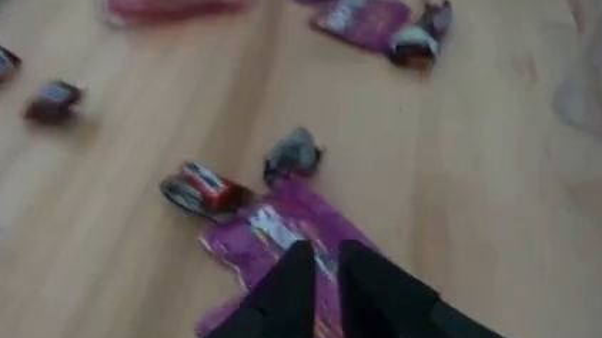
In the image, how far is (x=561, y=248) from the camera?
27.0 centimetres

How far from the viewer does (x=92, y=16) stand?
1.305 ft

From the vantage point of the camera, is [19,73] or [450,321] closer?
[450,321]

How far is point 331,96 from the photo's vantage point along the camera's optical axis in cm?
34.5

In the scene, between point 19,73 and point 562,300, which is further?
point 19,73

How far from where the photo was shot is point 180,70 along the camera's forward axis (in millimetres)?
355

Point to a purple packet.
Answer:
[296, 237]

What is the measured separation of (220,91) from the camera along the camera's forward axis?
0.342 metres

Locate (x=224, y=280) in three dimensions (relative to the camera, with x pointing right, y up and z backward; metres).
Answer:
(-0.041, -0.059, -0.243)

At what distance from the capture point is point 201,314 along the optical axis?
0.755 feet

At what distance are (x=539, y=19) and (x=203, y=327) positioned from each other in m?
0.397

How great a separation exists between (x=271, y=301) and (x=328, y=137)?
249 millimetres

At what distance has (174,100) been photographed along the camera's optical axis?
0.333 metres

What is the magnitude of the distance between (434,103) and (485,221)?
4.11 inches

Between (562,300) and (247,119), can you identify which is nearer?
(562,300)

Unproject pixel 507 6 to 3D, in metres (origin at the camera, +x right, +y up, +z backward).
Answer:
(0.191, 0.151, -0.443)

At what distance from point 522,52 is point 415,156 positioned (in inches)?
6.47

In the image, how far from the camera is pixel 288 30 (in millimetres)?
398
